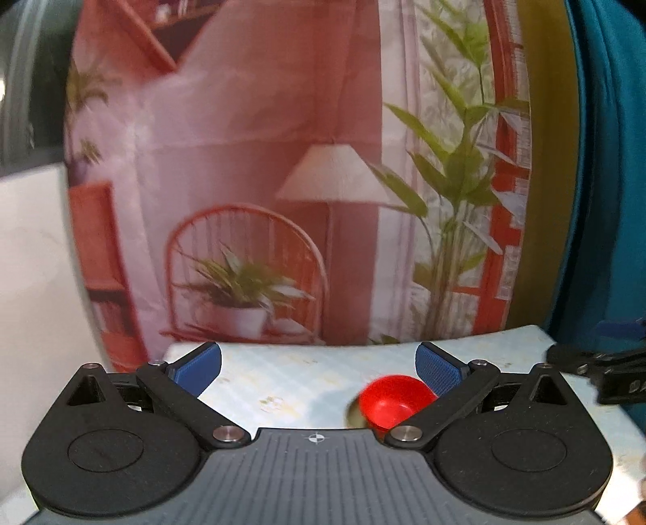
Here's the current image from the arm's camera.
[request] Camera distance of the gold plate at (354, 416)?
[reply] 43.2 centimeters.
[request] How far from the camera would you say the red bowl at (394, 400) is?
[reply] 45.4 centimeters.
[request] Work out how far the spot at (359, 327) is from the camera's viewpoint.
[reply] 74.5 centimeters.
[request] Judging from the image, how far is the gold plate at (354, 416) from the spot at (235, 134)?
[reply] 64.8 centimeters.
